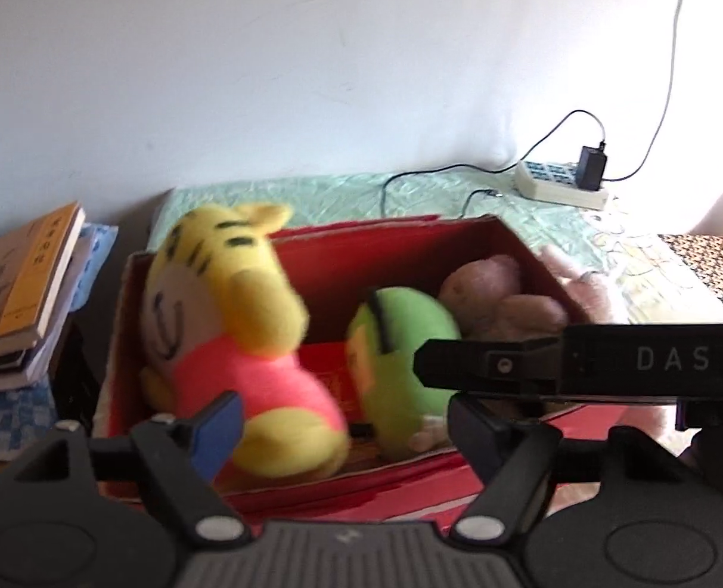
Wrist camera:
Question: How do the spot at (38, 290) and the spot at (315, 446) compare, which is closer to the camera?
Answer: The spot at (315, 446)

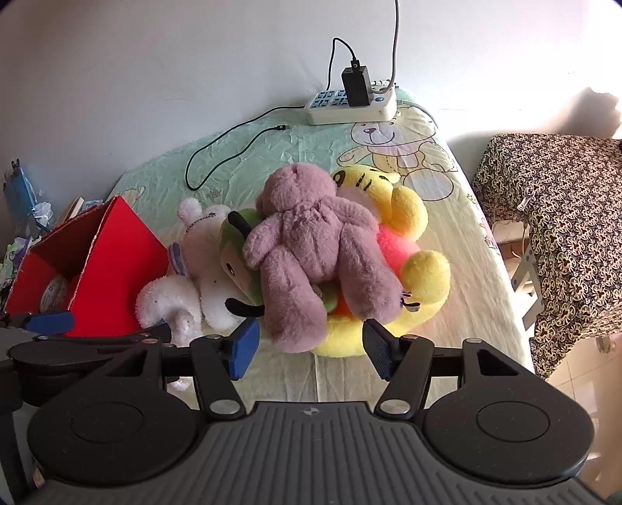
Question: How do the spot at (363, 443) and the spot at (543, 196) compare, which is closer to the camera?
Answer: The spot at (363, 443)

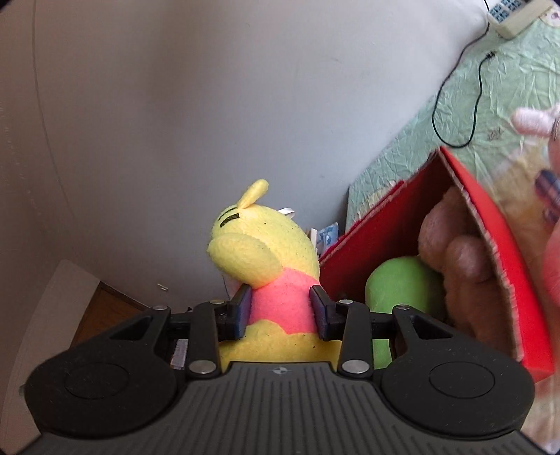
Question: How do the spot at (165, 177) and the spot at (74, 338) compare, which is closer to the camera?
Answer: The spot at (165, 177)

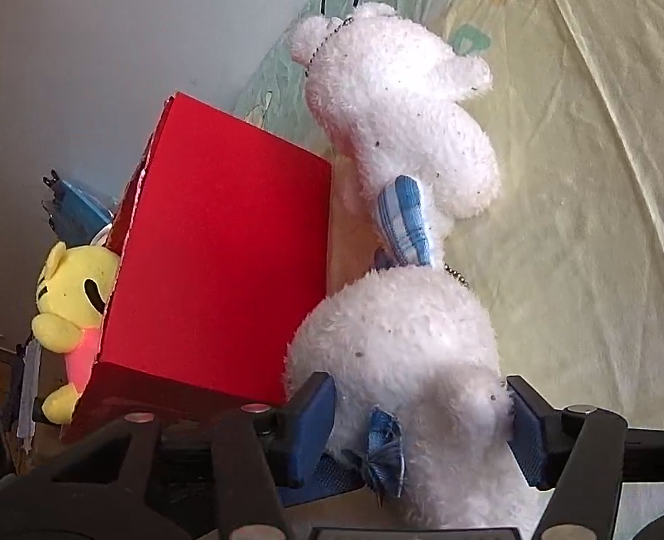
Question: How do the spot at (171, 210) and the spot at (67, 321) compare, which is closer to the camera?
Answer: The spot at (171, 210)

